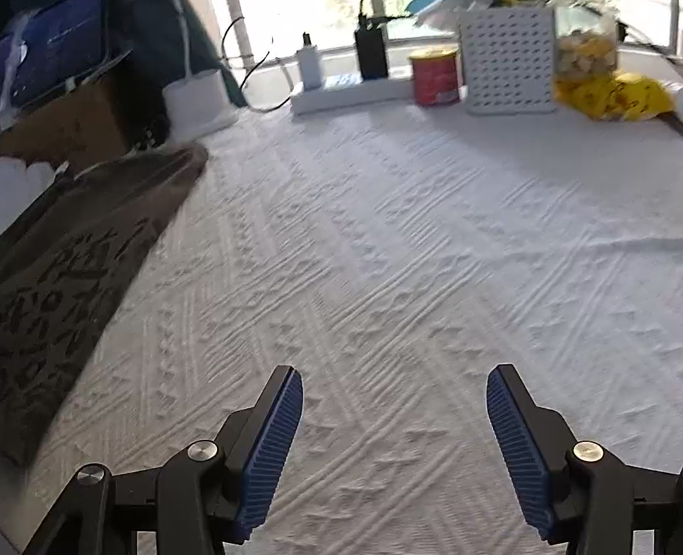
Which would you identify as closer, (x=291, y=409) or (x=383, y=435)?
(x=291, y=409)

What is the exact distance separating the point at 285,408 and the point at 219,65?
1.897 feet

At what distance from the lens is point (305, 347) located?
0.695 ft

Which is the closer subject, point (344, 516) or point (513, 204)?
point (344, 516)

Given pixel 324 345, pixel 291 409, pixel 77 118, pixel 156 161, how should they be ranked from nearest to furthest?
pixel 291 409 → pixel 324 345 → pixel 156 161 → pixel 77 118

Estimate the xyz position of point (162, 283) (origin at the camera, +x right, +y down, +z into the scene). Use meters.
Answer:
(-0.133, 0.005, 0.280)

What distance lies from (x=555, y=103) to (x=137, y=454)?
0.486 m

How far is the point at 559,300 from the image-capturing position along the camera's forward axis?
194 mm

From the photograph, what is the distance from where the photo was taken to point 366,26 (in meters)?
0.441

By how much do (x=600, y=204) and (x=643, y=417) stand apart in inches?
6.52

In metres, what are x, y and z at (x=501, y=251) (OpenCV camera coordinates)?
(0.097, -0.016, 0.233)

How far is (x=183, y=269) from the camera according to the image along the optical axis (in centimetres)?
28.7

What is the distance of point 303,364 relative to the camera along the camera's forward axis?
0.666 ft

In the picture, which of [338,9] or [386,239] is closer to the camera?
[386,239]

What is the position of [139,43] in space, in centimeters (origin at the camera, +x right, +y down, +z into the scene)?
(-31.9, -34.6, 48.7)

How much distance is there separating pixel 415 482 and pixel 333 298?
0.383ft

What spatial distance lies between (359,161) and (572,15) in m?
0.268

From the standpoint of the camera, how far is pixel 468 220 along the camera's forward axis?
26.2 centimetres

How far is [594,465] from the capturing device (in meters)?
0.065

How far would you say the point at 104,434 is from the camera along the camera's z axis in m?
0.189

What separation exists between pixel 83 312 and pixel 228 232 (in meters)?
0.132

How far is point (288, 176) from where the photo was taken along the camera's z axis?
0.362 m

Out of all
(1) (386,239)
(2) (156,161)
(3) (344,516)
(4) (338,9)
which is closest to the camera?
(3) (344,516)
